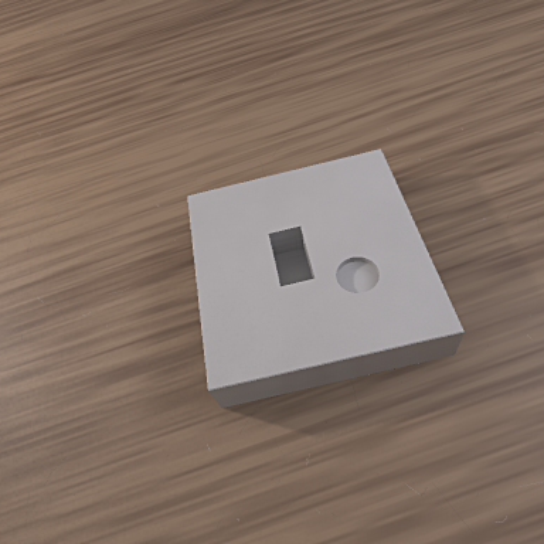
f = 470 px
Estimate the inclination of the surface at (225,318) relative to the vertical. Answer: 90°
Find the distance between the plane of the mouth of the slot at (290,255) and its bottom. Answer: 2.0 centimetres
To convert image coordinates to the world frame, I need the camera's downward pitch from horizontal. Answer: 56°
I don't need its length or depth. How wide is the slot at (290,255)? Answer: 1.8 centimetres
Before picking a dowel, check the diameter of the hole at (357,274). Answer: 2.1 centimetres
